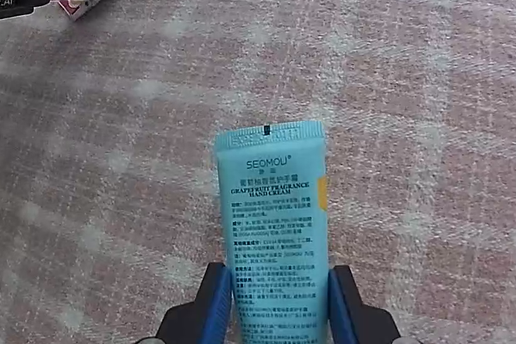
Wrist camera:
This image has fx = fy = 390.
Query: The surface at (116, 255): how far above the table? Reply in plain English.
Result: Its height is 0.0 inches.
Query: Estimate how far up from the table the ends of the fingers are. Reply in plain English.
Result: The drop is 0.7 inches.
